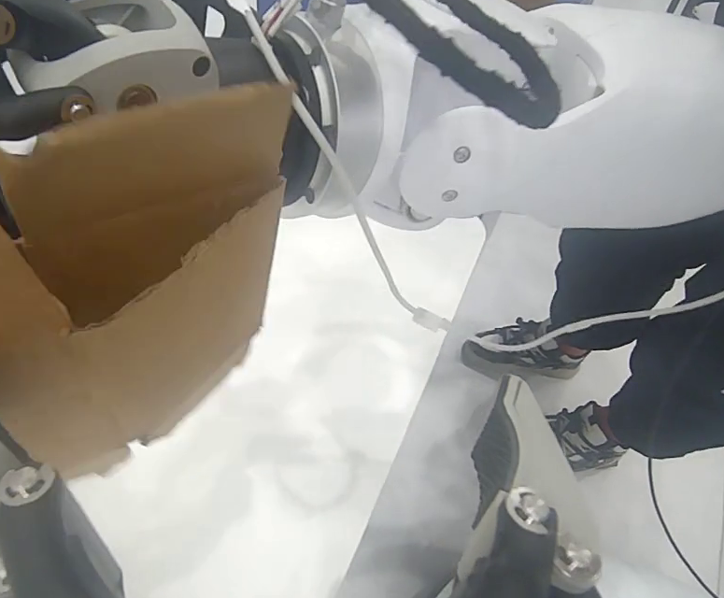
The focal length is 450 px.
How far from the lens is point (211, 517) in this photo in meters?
0.303

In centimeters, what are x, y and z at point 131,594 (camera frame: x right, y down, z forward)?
(-15.6, 20.2, 25.9)

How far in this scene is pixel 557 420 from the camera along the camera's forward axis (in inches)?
42.28

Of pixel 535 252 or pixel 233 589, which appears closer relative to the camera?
pixel 233 589

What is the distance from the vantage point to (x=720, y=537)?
1.041 m

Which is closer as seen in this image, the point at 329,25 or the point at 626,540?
the point at 329,25

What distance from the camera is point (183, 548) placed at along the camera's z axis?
286 mm

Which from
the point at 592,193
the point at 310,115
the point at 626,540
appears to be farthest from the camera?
the point at 626,540

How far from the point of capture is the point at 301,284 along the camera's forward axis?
46.9 cm

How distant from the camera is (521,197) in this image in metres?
0.227

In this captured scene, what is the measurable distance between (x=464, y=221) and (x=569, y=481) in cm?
49.0

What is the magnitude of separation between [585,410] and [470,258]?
0.712 m

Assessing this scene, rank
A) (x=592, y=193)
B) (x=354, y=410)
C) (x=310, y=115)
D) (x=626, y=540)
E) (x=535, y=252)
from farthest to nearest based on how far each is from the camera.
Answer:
(x=535, y=252) → (x=626, y=540) → (x=354, y=410) → (x=592, y=193) → (x=310, y=115)

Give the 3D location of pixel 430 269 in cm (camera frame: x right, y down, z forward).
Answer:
(7.2, -3.0, 50.6)

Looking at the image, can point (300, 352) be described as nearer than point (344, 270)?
Yes

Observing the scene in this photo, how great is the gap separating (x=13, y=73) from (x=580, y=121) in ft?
0.670

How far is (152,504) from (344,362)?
204 mm

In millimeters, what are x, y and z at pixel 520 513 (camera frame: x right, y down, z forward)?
(29, 39, 82)

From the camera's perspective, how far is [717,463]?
117.6 centimetres

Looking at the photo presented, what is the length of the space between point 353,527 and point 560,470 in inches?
10.16

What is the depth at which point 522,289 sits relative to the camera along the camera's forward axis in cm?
149.6

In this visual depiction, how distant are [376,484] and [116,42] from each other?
0.321m

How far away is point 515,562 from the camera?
7.4 cm
